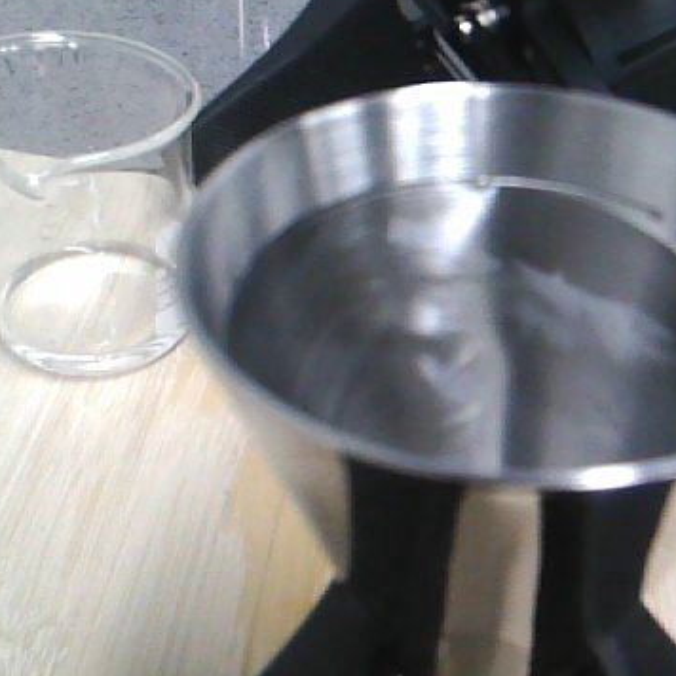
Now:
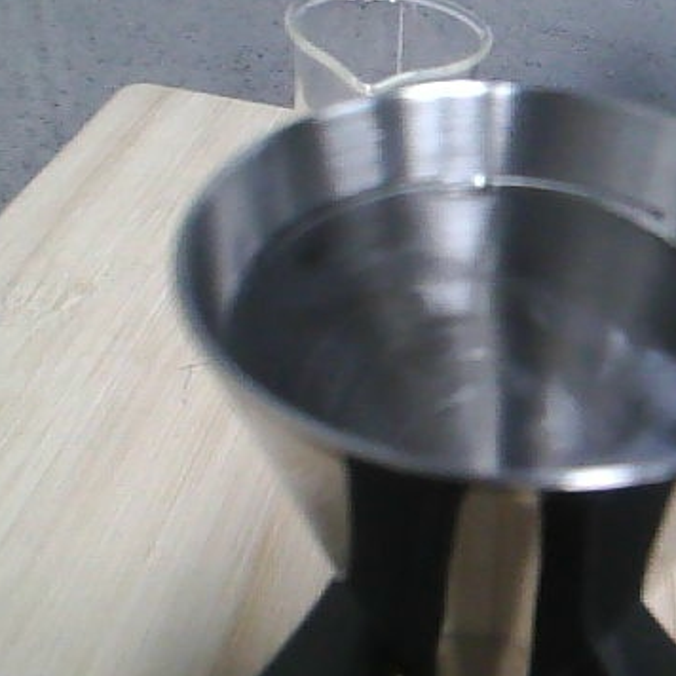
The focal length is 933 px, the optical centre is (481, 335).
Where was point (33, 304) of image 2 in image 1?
out of view
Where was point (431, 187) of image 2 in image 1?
moved
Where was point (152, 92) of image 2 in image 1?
out of view
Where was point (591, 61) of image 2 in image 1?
hidden
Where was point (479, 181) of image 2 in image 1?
moved
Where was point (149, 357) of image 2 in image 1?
out of view
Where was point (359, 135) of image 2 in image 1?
moved
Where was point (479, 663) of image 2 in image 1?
on the gripper
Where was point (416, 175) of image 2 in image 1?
moved
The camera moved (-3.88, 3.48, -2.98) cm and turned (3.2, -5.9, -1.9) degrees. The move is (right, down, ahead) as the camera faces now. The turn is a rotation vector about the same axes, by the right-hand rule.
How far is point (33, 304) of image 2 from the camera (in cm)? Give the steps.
In image 1: out of view, so can't triangulate
Estimated depth ~ 22.0 cm
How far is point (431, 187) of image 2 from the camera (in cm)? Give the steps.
In image 1: it moved, so can't triangulate
Estimated depth ~ 10.6 cm
